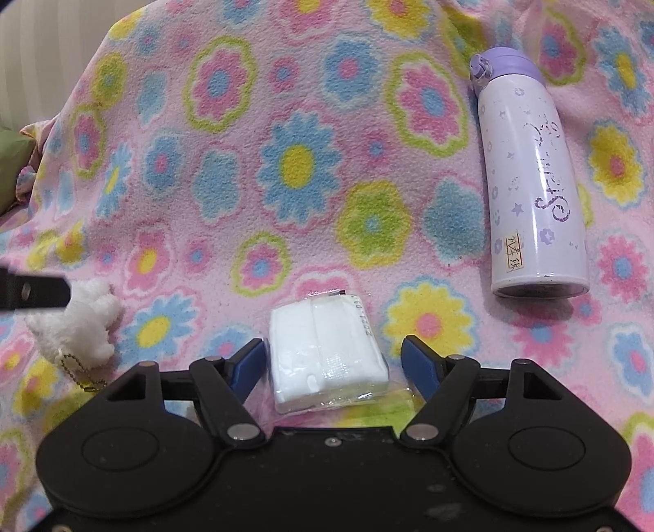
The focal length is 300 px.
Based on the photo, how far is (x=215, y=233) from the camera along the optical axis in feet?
0.74

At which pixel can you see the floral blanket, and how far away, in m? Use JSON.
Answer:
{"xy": [287, 163], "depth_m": 0.206}

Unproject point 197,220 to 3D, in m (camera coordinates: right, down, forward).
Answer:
(-0.111, -0.040, 0.227)

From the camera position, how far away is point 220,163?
21.5 cm

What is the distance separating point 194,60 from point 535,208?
0.28 metres

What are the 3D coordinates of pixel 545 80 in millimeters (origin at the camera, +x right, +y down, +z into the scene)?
(177, -160, 175)

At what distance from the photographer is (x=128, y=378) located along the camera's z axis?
7.2 cm

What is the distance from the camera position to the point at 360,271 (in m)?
0.20

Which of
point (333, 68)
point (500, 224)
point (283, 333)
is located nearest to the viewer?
point (283, 333)

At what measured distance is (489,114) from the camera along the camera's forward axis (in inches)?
6.90

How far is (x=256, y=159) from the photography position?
0.21m

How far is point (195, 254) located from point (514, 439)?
0.24 m

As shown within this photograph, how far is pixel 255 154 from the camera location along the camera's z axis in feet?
0.69

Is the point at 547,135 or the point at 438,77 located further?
the point at 438,77

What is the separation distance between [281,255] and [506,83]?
209 mm

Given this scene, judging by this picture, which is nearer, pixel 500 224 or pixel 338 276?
pixel 500 224

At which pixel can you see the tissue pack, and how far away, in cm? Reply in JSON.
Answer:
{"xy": [327, 356], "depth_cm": 11.8}

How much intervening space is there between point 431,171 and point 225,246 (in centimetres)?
15.9

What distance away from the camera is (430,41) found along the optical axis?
0.576ft
